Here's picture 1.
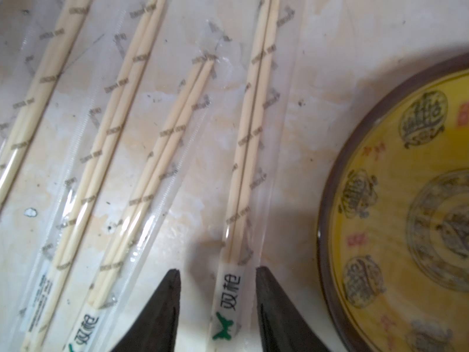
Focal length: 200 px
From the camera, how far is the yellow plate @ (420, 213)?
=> around 3.9 inches
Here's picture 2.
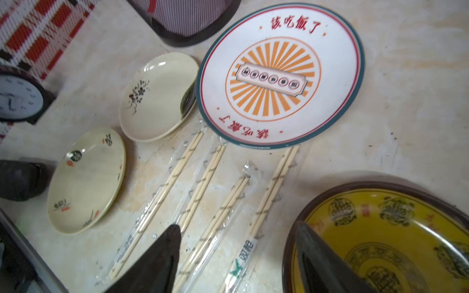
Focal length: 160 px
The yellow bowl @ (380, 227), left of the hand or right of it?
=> right
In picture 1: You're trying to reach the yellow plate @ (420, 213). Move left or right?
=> right
